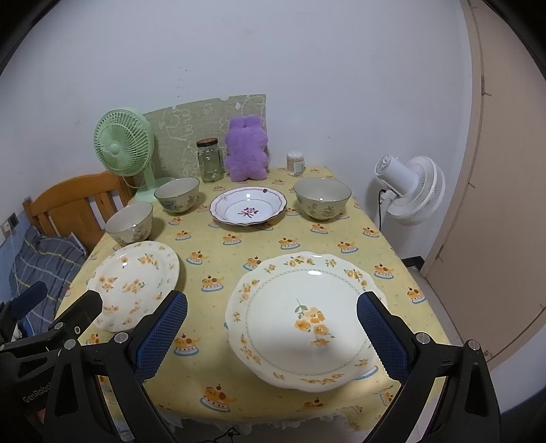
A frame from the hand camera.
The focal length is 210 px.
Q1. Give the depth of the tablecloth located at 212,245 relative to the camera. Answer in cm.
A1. Roughly 41.1 cm.

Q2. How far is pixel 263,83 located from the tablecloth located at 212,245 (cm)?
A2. They're about 55.9 cm apart.

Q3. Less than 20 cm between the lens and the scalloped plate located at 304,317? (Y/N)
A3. N.

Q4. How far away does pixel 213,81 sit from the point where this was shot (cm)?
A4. Roughly 54.7 cm.

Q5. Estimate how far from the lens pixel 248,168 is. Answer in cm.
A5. I'd say 63.1 cm.

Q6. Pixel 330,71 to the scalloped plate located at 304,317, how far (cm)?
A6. approx 75.9 cm

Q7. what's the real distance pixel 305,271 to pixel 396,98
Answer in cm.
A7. ~80.9 cm

